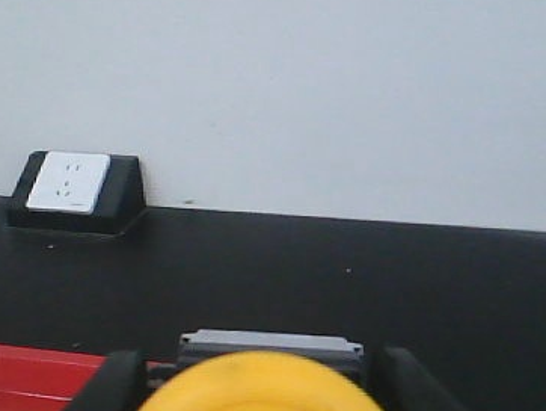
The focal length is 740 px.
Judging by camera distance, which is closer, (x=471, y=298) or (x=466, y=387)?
(x=466, y=387)

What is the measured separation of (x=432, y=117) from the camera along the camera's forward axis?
83.1 centimetres

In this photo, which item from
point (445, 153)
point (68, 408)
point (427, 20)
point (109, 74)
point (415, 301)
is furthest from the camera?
point (109, 74)

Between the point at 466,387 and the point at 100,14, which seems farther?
the point at 100,14

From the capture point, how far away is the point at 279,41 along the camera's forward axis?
2.740 ft

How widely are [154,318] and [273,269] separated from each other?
14.4cm

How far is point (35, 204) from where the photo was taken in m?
0.900

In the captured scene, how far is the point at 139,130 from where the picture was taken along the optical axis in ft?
3.038

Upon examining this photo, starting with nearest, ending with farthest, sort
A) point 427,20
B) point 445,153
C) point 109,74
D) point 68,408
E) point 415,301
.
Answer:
1. point 68,408
2. point 415,301
3. point 427,20
4. point 445,153
5. point 109,74

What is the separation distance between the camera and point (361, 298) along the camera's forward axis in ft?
2.399

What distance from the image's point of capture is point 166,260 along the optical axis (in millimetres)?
820

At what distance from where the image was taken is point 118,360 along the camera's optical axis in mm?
108

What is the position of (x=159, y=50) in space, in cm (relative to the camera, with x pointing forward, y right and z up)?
(87.4, -13.3, 18.1)

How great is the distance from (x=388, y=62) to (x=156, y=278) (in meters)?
0.341

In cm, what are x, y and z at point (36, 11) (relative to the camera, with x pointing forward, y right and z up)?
(89.1, -28.0, 23.0)

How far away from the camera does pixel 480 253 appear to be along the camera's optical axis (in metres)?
0.808

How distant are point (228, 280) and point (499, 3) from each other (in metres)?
0.392

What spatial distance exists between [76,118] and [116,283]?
0.264 meters

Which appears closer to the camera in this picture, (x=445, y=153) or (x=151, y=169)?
(x=445, y=153)

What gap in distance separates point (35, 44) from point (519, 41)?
55.7cm

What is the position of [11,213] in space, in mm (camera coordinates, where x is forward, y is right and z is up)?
(909, -320, -10)

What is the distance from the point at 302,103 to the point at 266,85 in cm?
4.6

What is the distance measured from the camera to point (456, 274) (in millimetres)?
767
